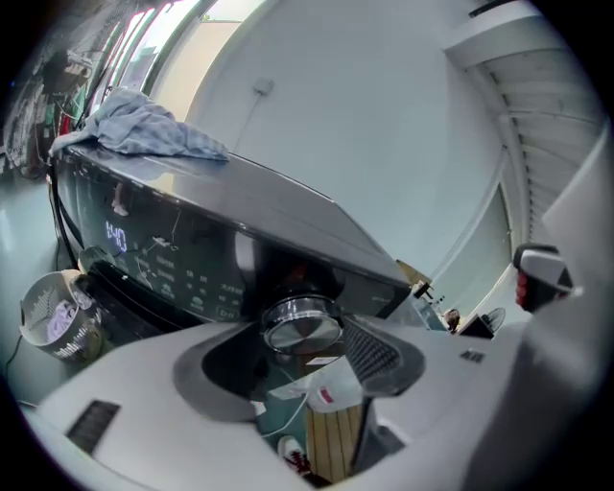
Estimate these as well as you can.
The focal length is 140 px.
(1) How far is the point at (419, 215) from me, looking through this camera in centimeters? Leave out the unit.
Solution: 86.6
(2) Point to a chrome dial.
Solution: (304, 319)
